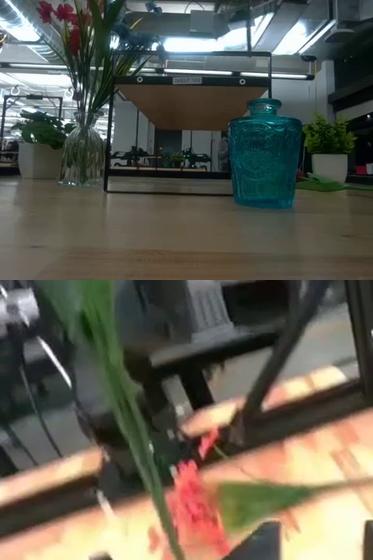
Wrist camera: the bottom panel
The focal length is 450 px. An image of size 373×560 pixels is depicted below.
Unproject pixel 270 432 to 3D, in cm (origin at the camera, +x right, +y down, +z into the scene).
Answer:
(12.4, 1.8, 65.3)

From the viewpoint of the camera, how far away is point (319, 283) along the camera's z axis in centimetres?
55.5

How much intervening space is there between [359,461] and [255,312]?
364mm

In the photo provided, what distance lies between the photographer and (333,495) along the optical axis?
51.2 centimetres

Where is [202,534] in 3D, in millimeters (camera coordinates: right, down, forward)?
(19, 130, 509)

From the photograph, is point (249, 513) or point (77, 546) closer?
point (249, 513)

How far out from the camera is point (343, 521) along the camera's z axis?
47.0cm

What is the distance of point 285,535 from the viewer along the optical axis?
19.05 inches

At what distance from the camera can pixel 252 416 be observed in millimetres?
639

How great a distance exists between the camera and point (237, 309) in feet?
0.816

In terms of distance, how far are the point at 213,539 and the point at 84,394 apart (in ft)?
0.756

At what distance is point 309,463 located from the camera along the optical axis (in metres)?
0.582

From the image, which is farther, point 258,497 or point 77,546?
point 77,546

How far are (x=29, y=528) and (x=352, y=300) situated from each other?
0.553m

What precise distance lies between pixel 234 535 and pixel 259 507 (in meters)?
0.045

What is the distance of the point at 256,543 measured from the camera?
0.088 metres

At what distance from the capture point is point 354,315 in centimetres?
58.5

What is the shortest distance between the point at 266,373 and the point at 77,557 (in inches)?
13.53

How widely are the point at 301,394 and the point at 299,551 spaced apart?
0.323 meters

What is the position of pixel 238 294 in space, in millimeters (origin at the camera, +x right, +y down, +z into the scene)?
(29, -67, 247)
